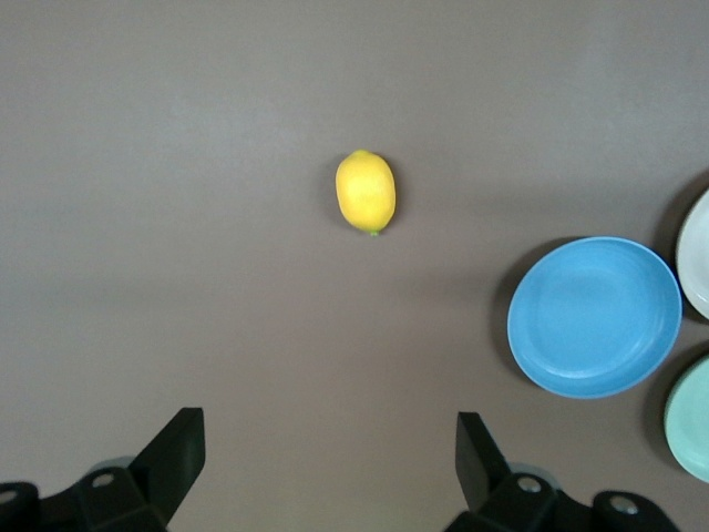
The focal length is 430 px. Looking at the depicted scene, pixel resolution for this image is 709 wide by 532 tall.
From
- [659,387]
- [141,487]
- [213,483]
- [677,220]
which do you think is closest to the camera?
[141,487]

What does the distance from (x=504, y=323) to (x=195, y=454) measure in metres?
0.45

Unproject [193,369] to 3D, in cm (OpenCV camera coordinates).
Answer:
(-21.6, 12.9, 56.0)

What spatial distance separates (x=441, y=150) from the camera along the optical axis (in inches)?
19.24

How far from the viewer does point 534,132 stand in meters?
0.48

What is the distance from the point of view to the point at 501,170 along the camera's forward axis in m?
0.49

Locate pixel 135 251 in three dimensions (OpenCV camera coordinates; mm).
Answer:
(-274, -24, 527)

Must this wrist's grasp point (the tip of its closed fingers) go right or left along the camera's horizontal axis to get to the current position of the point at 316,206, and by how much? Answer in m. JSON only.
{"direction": "left", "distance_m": 0.039}

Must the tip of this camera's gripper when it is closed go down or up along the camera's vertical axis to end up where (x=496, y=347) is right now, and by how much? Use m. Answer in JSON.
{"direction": "down", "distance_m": 0.034}

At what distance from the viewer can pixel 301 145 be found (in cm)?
49.3

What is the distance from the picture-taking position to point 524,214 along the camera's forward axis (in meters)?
0.50

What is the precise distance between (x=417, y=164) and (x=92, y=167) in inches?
15.11

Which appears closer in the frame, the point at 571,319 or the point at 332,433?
the point at 571,319

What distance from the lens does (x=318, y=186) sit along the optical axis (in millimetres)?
503

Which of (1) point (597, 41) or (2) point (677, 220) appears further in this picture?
(2) point (677, 220)

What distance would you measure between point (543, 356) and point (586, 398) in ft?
0.23

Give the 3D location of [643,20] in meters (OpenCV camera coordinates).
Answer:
(0.301, -0.264, 0.450)

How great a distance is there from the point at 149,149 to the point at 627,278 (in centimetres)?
57.9

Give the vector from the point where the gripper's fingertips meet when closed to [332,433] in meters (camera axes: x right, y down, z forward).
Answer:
(-0.023, 0.155, 0.408)

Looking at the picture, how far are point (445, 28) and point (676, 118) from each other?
0.27 m

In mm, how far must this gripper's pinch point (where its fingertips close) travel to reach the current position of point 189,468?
51

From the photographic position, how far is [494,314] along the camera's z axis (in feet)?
1.73

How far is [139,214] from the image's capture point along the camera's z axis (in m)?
0.52

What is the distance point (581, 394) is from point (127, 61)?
65.3 centimetres

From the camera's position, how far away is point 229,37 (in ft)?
1.54

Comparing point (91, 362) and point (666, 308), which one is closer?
point (666, 308)

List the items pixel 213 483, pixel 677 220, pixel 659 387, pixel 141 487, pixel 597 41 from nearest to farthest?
pixel 141 487 < pixel 597 41 < pixel 677 220 < pixel 659 387 < pixel 213 483
